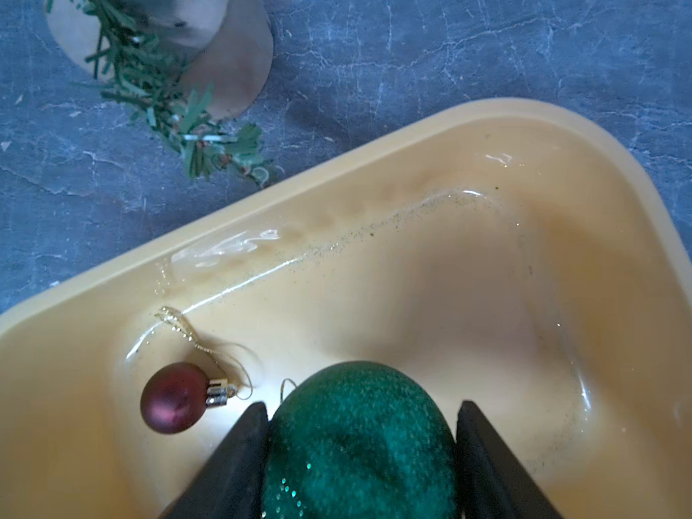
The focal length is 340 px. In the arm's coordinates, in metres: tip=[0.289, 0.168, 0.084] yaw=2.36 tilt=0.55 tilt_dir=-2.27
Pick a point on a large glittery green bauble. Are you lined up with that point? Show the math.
Large glittery green bauble: at (358, 487)
Where the gripper would land: (368, 431)
Offset right in the image ≈ -0.001 m
Offset up in the image ≈ 0.000 m
Image right, in the arm's axes = (cos(yaw), sin(yaw)) = (cos(2.36), sin(2.36)) = (-0.710, 0.704)
Image up, in the arm's axes = (-sin(yaw), cos(yaw)) = (-0.704, -0.710)
Move = offset right × image right + offset up × image up = -0.001 × (-0.710, 0.704) + 0.000 × (-0.704, -0.710) = (0.001, -0.001) m
New position = tip + move = (0.289, 0.168) + (0.001, -0.001) = (0.290, 0.167) m
Length of the move = √(0.001² + (-0.001)²) = 0.001 m
Lined up (within 0.02 m)? 0.001 < 0.02, so yes
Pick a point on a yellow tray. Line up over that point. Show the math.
Yellow tray: at (473, 253)
Where the gripper would land: (368, 431)
Offset right in the image ≈ 0.048 m
Offset up in the image ≈ 0.049 m
Image right, in the arm's axes = (cos(yaw), sin(yaw)) = (cos(2.36), sin(2.36)) = (-0.710, 0.704)
Image up, in the arm's axes = (-sin(yaw), cos(yaw)) = (-0.704, -0.710)
Move = offset right × image right + offset up × image up = 0.048 × (-0.710, 0.704) + 0.049 × (-0.704, -0.710) = (-0.069, -0.001) m
New position = tip + move = (0.289, 0.168) + (-0.069, -0.001) = (0.220, 0.167) m
Length of the move = √((-0.069)² + (-0.001)²) = 0.069 m
Already lined up (within 0.02 m)? 0.069 ≥ 0.02, so no
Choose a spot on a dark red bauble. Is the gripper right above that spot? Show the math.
Dark red bauble: at (175, 391)
Where the gripper would land: (368, 431)
Offset right in the image ≈ -0.088 m
Offset up in the image ≈ -0.010 m (measured parallel to the ground, though from here the point appears above the landing spot)
Image right, in the arm's axes = (cos(yaw), sin(yaw)) = (cos(2.36), sin(2.36)) = (-0.710, 0.704)
Image up, in the arm's axes = (-sin(yaw), cos(yaw)) = (-0.704, -0.710)
Move = offset right × image right + offset up × image up = -0.088 × (-0.710, 0.704) + (-0.010) × (-0.704, -0.710) = (0.070, -0.055) m
New position = tip + move = (0.289, 0.168) + (0.070, -0.055) = (0.359, 0.113) m
Length of the move = √(0.070² + (-0.055)²) = 0.089 m
Lined up (within 0.02 m)? 0.089 ≥ 0.02, so no
